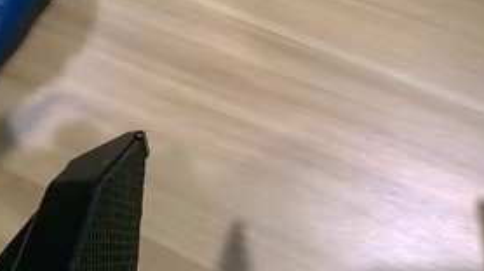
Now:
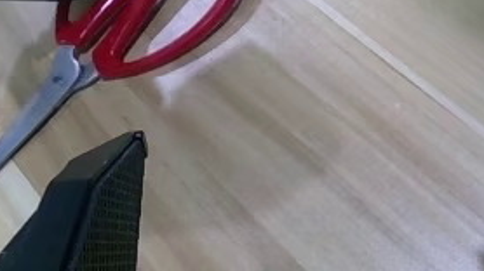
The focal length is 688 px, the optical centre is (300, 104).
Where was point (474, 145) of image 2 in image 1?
[174, 5]
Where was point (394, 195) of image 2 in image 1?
[111, 80]
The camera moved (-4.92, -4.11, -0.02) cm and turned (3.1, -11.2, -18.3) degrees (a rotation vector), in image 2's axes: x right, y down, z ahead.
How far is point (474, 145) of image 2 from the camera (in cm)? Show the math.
Same point in image 1: (174, 5)
Lens distortion: small
With the camera's turn undone = (174, 5) rotated by (-3.1, 11.2, 18.3) degrees = (339, 30)
Disparity in x = 339 − 474 = -135 px
Pixels from centre = 339 − 300 = 39 px
Depth = (focal length × move right − pixels from centre × move ahead) ÷ disparity = (688 × (-4.92) − 39 × (-0.02)) ÷ (-135) = (-3384.96 − (-0.78)) ÷ (-135) = -3384.18 ÷ (-135) = 25.1 cm
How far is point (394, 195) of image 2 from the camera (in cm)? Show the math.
Same point in image 1: (111, 80)
Lens distortion: small
With the camera's turn undone = (111, 80) rotated by (-3.1, 11.2, 18.3) degrees = (259, 82)
Disparity in x = 259 − 394 = -135 px
Pixels from centre = 259 − 300 = -41 px
Depth = (focal length × move right − pixels from centre × move ahead) ÷ disparity = (688 × (-4.92) − (-41) × (-0.02)) ÷ (-135) = (-3384.96 − 0.82) ÷ (-135) = -3385.78 ÷ (-135) = 25.1 cm
